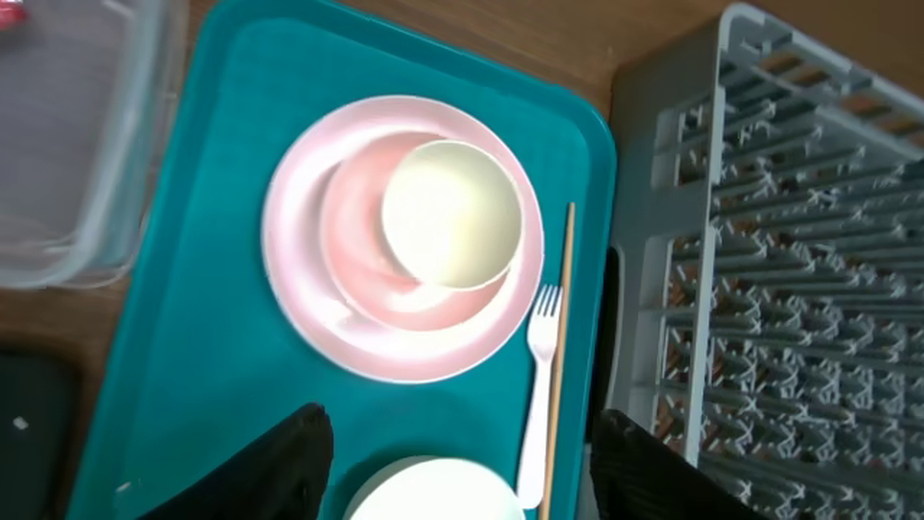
[INFO] planar gripper move to the larger white bowl at (433,496) (millimetres): 16 left, then 169 down
[INFO] the pale pink plate at (312,275) lateral side vs the fingertips: left
[INFO] sideways offset of the white fork at (536,405) from fingertips (millimetres): 54 right
[INFO] closest to end effector among the small white bowl at (451,211) and the thin wooden chopstick at (563,318): small white bowl
[INFO] TCP lateral offset to the teal tray at (189,291) (millimetres): 160 left
[INFO] the larger white bowl at (433,496) forward distance from tips along the tool axis (millimetres): 112
